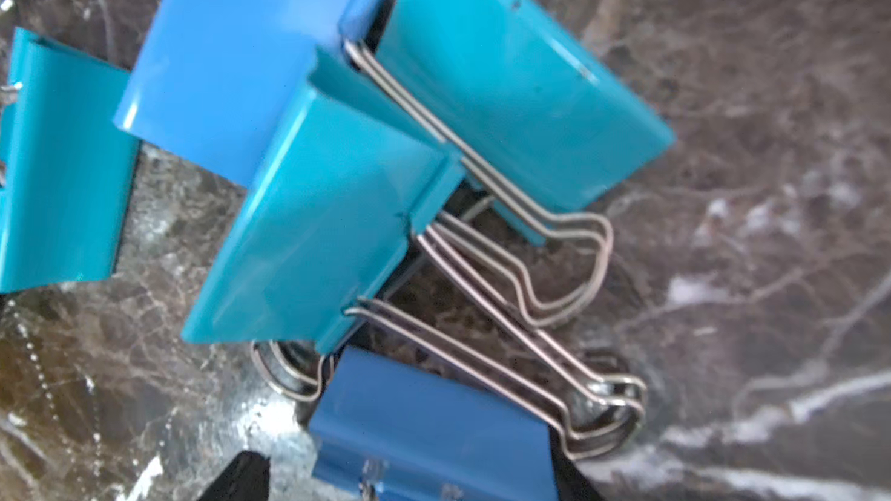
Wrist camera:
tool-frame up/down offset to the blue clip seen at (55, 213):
up: 5.3cm
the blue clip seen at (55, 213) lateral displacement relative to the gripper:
left: 7.7cm
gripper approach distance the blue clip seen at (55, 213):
2.1cm
